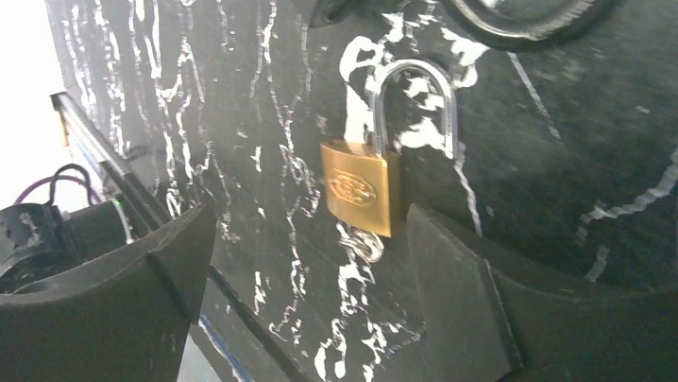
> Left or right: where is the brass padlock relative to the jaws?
Right
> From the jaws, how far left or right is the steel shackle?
Right by 3.0 cm
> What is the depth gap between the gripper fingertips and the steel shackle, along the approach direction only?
3.3 cm
